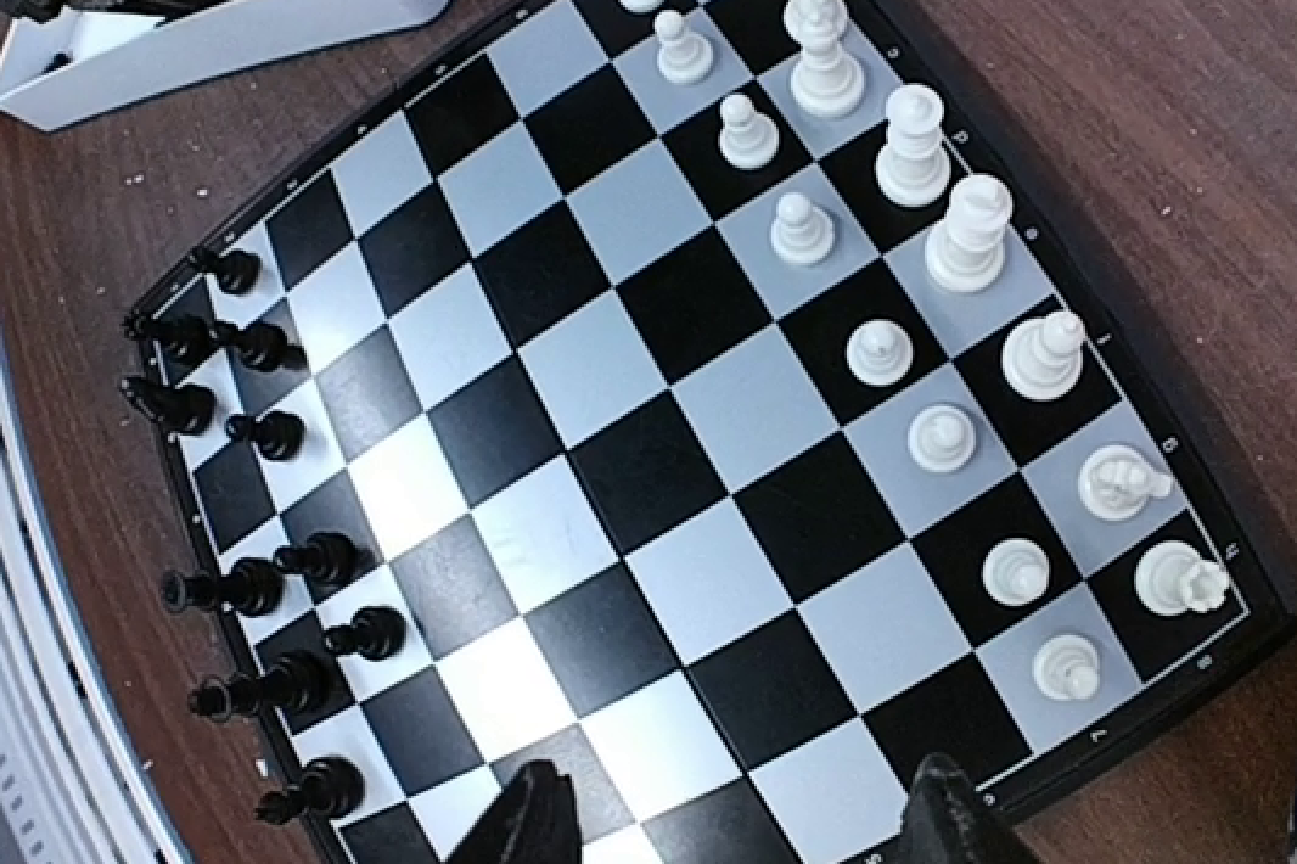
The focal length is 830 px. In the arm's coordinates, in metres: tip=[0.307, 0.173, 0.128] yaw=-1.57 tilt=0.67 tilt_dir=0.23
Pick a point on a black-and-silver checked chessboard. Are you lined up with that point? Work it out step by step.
Black-and-silver checked chessboard: pixel (670, 556)
Going straight down, the gripper lands at: (810, 677)
Offset right in the image ≈ -0.034 m
Offset up in the image ≈ 0.030 m
Image right, in the arm's axes = (cos(yaw), sin(yaw)) = (cos(-1.57), sin(-1.57)) = (0.001, -1.000)
Image up, in the arm's axes = (-sin(yaw), cos(yaw)) = (1.000, 0.001)
Move = offset right × image right + offset up × image up = -0.034 × (0.001, -1.000) + 0.030 × (1.000, 0.001) = (0.030, 0.034) m
Goal = tip + move = (0.307, 0.173) + (0.030, 0.034) = (0.337, 0.207) m
Length of the move = √(0.030² + 0.034²) = 0.045 m
Lined up (within 0.02 m)? 0.045 ≥ 0.02, so no
